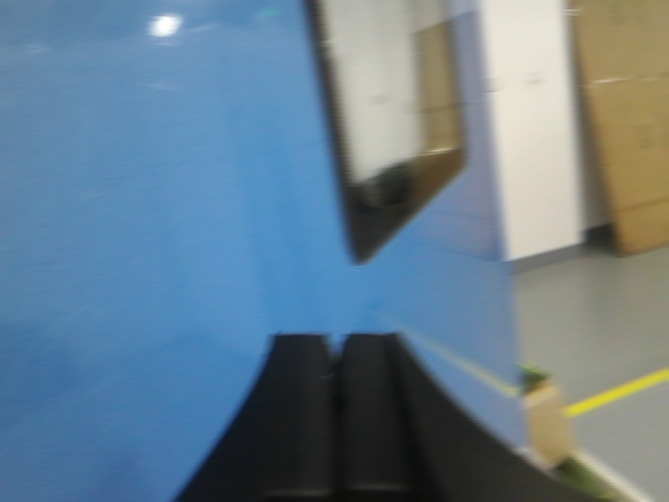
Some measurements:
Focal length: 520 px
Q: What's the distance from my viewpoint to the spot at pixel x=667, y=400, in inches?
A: That's 81.6in.
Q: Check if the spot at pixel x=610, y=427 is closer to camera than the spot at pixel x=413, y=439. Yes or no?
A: no
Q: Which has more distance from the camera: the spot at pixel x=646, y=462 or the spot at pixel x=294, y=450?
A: The spot at pixel x=646, y=462 is more distant.
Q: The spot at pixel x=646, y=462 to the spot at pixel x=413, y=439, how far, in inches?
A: Roughly 83.8in.
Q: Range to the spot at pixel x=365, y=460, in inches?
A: Roughly 2.9in.
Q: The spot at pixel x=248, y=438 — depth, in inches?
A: Estimated at 2.9in.
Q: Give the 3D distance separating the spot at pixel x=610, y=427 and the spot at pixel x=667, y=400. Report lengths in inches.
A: Roughly 12.1in in a straight line.
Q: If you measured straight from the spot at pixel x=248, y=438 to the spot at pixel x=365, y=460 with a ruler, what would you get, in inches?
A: The distance is about 0.7in.
